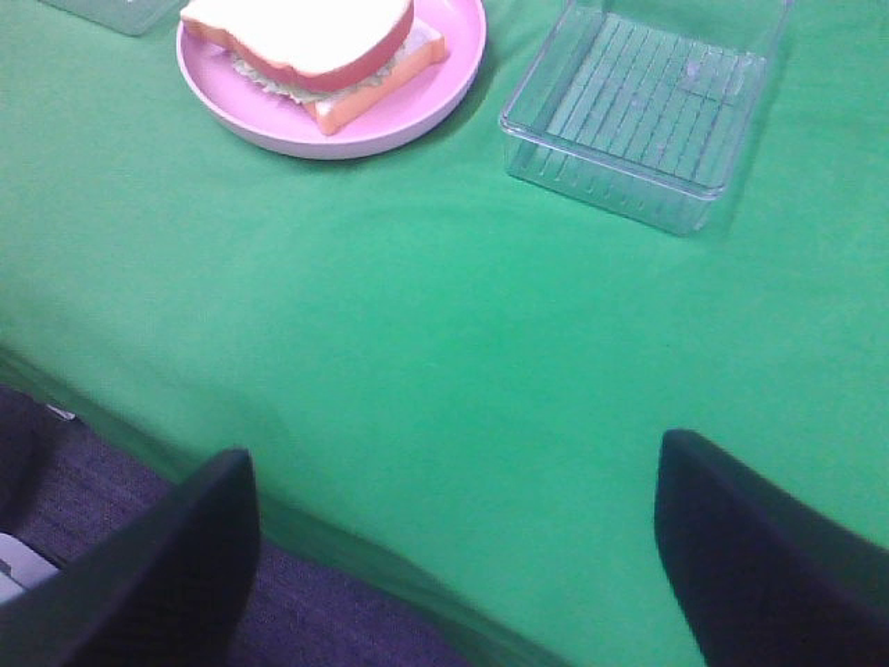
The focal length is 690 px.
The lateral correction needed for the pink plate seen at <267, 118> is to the left.
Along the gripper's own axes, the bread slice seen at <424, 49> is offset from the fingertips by 0.5cm to the left, 6.8cm up and 40.0cm forward.
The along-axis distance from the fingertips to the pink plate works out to 36.7cm.
